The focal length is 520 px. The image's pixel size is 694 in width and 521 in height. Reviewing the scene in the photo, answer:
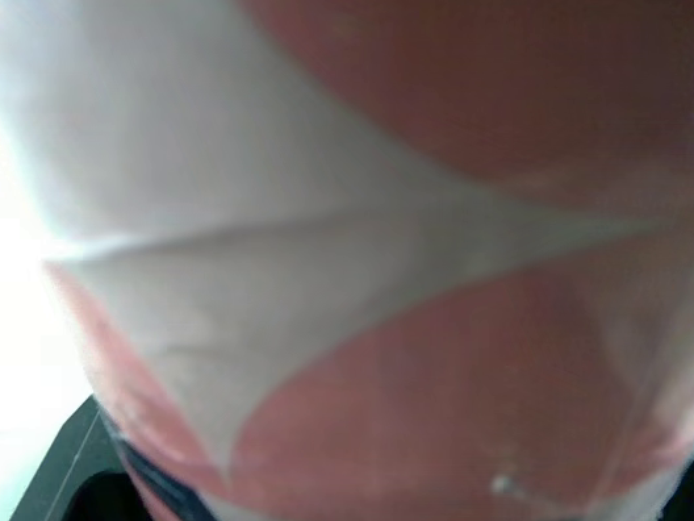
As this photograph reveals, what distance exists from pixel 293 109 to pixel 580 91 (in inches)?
1.08

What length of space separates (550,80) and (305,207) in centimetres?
2.6

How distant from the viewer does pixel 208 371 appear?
6.0 cm

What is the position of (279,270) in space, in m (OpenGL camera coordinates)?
(-0.007, -0.001, -0.055)

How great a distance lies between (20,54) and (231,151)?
32mm

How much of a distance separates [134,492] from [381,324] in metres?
0.040

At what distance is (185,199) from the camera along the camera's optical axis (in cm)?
5.6

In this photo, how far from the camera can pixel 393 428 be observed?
2.10 inches

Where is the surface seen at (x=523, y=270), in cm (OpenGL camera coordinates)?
(1.8, -0.1, -5.3)

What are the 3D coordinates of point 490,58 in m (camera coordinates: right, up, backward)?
(0.013, 0.019, -0.048)

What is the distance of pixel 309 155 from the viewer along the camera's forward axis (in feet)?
0.171

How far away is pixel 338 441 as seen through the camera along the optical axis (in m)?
0.054

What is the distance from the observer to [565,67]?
48 millimetres

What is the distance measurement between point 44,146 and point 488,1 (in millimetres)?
55

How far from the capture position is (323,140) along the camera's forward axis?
2.03 inches

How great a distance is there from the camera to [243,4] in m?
0.049

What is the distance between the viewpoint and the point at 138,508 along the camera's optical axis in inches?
2.61

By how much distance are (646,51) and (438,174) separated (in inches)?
0.87
